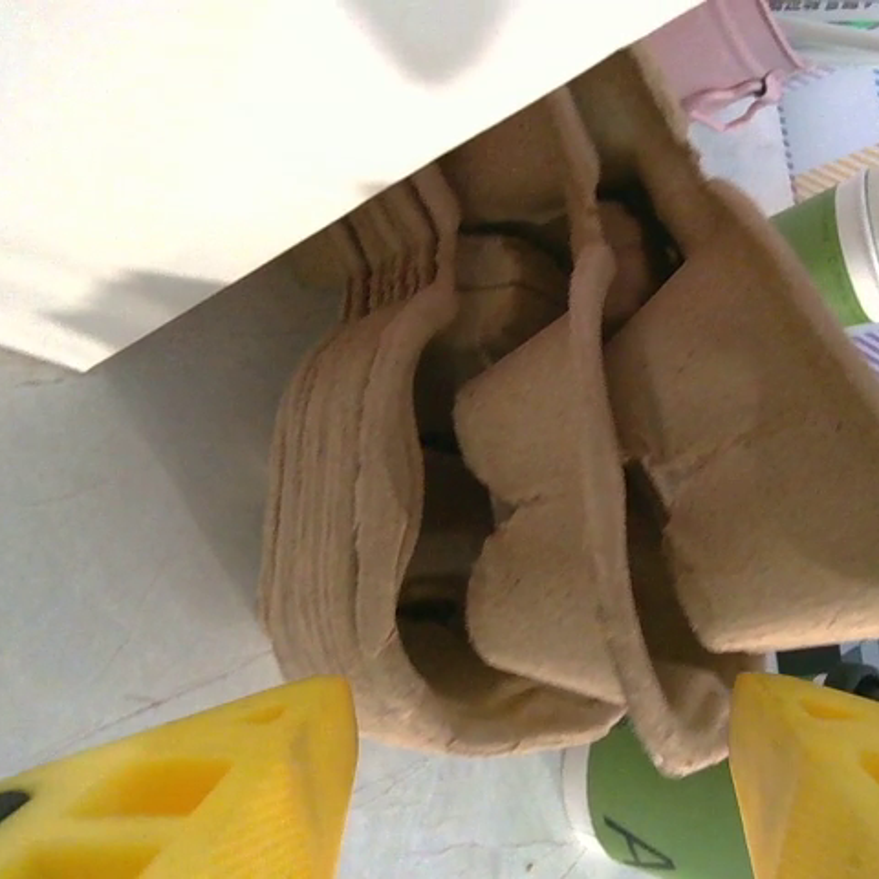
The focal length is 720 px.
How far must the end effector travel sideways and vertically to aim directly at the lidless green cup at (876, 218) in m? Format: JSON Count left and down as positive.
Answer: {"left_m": -0.174, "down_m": -0.015}
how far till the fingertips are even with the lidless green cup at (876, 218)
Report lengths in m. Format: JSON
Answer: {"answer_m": 0.310}
